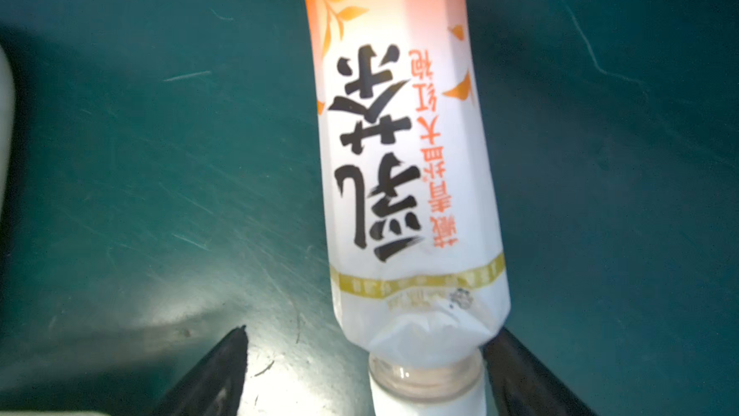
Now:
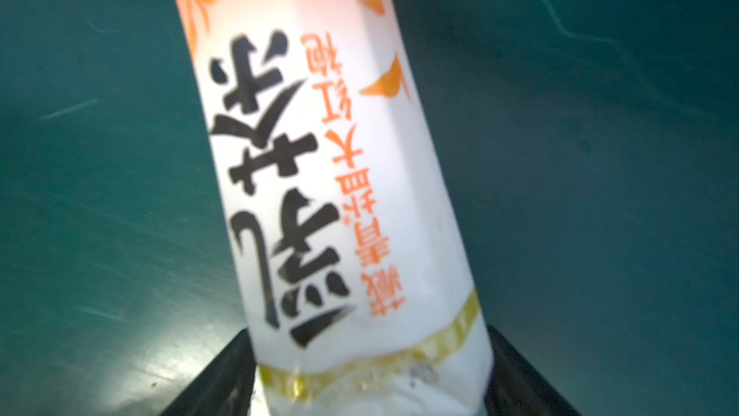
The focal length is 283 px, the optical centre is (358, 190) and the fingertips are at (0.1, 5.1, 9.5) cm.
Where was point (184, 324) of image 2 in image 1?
[255, 259]
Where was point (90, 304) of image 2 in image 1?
[182, 232]
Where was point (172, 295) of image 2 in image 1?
[248, 235]
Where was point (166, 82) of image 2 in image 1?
[268, 67]
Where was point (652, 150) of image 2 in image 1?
[660, 176]
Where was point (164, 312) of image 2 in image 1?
[240, 248]
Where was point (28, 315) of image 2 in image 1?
[132, 233]
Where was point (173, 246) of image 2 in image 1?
[254, 196]
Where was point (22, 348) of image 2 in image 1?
[124, 258]
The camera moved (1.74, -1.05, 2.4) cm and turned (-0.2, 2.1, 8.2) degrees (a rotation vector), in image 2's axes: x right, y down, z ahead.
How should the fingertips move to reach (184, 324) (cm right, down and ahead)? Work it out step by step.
Same point in image 1: (255, 259)
Lens distortion: small
Without the rotation = (255, 259) rotated by (0.2, -2.1, -8.2) degrees = (254, 274)
Disparity in x = 254 - 184 = 70 px
Pixels from centre = 254 - 358 = -104 px
Depth = (focal length × move right - pixels from centre × move ahead) / disparity = (283 × 1.74 - (-104) × 2.4) / 70 = (492.42 - (-249.6)) / 70 = 742.02 / 70 = 10.6 cm
Right of the camera ≈ -6.5 cm
Down from the camera ≈ 4.7 cm
Offset = (right, down, depth) - fingertips = (-6.5, 4.7, 10.6) - (0.1, 5.1, 9.5) = (-6.6, -0.4, 1.1) cm
Would the fingertips close on that exact spot? no
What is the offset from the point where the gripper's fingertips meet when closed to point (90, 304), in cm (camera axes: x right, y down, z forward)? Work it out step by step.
Same point in image 1: (182, 232)
Lens distortion: small
Without the rotation = (182, 232) rotated by (0.2, -2.1, -8.2) degrees = (175, 258)
Disparity in x = 175 - 90 = 85 px
Pixels from centre = 175 - 358 = -183 px
Depth = (focal length × move right - pixels from centre × move ahead) / disparity = (283 × 1.74 - (-183) × 2.4) / 85 = (492.42 - (-439.2)) / 85 = 931.62 / 85 = 11.0 cm
Right of the camera ≈ -10.5 cm
Down from the camera ≈ 4.1 cm
Offset = (right, down, depth) - fingertips = (-10.5, 4.1, 11.0) - (0.1, 5.1, 9.5) = (-10.6, -1.0, 1.5) cm
Would the fingertips close on that exact spot? no
